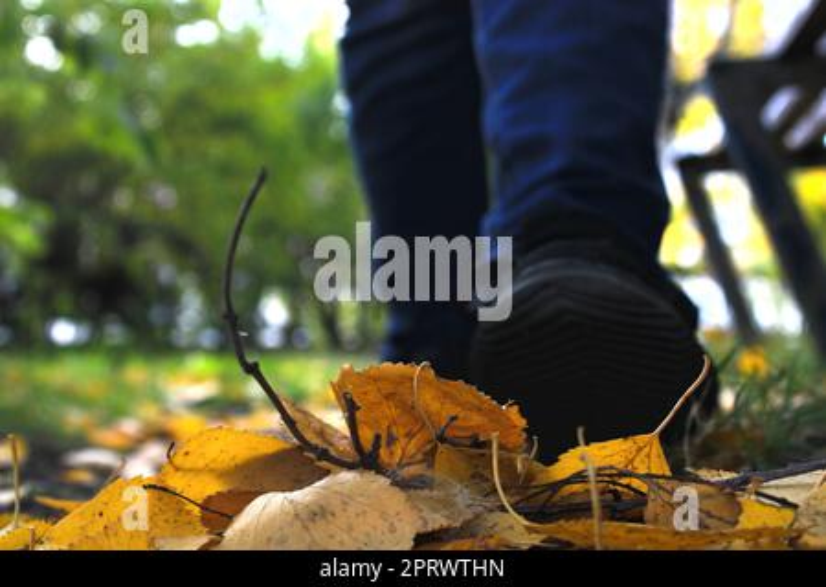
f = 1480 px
Q: How far is the black sneaker at <590, 345> away from the fallen leaf at <659, 536> (mm)?
A: My estimate is 191 mm.
Q: I'd like the distance from the camera to the thin twig at <239, 338>. Give it in mm.
A: Looks like 495 mm.
Q: Camera distance of the surface at <636, 400> (mm)?
A: That's 620 mm.
Q: Is the black sneaker less than 300 mm out from the lens?
A: No
Q: how far the thin twig at <239, 338> from the surface at <413, 441>
Give it in mm.
A: roughly 72 mm
Q: At what distance from the camera does the surface at <498, 463> appear (mm)?
A: 519 mm, roughly.
Q: At what distance from the camera does the fallen leaf at <659, 536> appear (mm)?
A: The fallen leaf at <659, 536> sits about 440 mm away.
Q: From where this photo was taken, how far away is the surface at <413, 441> (mm)?
A: Close to 516 mm.
